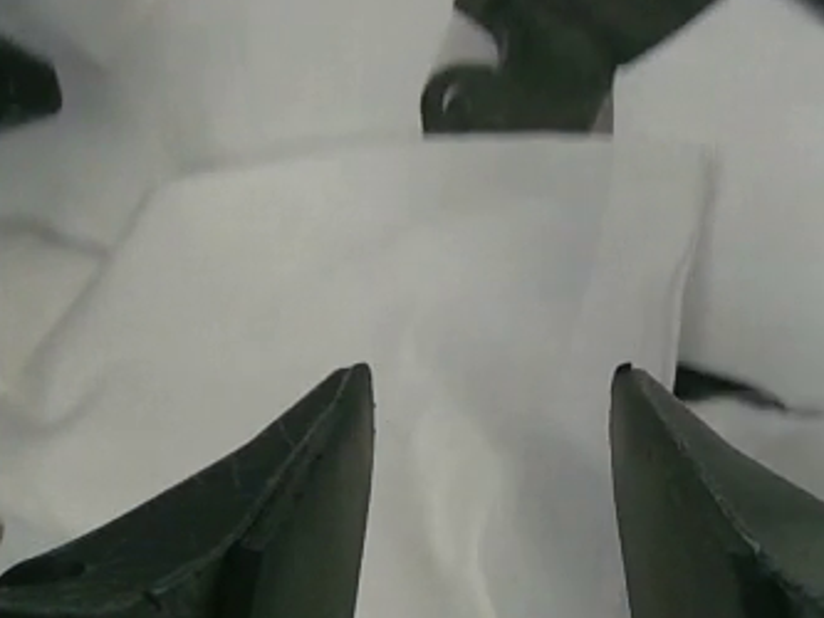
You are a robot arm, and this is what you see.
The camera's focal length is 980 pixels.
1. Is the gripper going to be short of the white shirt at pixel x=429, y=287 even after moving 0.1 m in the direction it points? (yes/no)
no
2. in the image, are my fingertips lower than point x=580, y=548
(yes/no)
no
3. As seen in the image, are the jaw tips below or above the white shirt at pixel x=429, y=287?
below
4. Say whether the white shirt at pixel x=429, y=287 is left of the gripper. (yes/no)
yes
